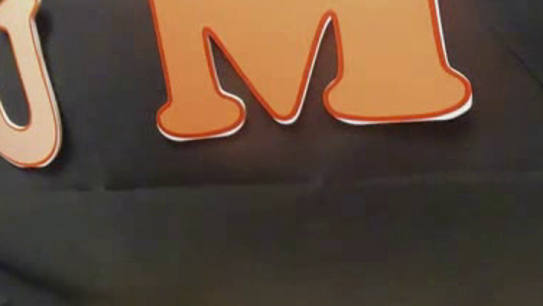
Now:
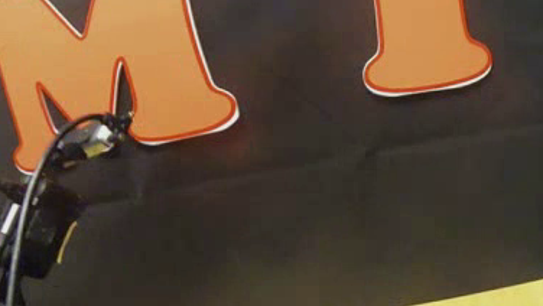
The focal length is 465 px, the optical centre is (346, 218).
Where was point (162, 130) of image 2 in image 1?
[371, 108]
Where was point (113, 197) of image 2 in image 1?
[283, 178]
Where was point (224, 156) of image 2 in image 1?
[436, 149]
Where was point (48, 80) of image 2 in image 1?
[221, 26]
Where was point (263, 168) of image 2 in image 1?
[480, 167]
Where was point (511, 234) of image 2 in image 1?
out of view
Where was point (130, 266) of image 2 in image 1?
[285, 257]
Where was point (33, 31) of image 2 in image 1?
out of view
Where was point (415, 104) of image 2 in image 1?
out of view
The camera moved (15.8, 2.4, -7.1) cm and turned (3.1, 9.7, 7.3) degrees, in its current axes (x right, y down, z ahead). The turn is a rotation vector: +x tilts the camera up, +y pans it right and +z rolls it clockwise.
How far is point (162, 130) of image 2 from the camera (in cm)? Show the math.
Match in image 1: (371, 108)
Lens distortion: too large to triangulate
Depth ≈ 53.6 cm
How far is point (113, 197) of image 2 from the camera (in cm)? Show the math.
Match in image 1: (283, 178)
Lens distortion: too large to triangulate
Depth ≈ 58.4 cm
